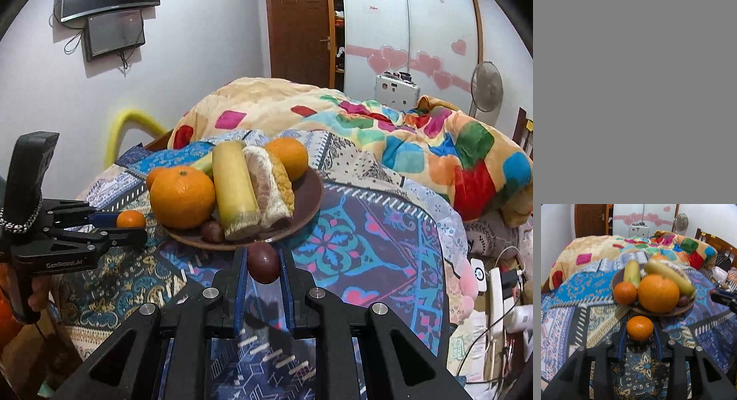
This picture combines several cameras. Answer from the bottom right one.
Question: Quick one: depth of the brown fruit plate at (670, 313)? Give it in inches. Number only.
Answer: 5.6

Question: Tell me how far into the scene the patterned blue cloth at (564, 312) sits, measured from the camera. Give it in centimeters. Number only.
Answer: 15.1

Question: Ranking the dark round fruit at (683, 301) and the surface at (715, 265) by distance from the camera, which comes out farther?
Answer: surface at (715, 265)

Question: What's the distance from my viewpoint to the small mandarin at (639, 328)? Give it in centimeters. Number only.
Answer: 10.0

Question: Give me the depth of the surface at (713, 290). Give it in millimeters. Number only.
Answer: 137

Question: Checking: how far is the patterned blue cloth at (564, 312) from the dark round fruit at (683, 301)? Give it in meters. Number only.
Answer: 0.240

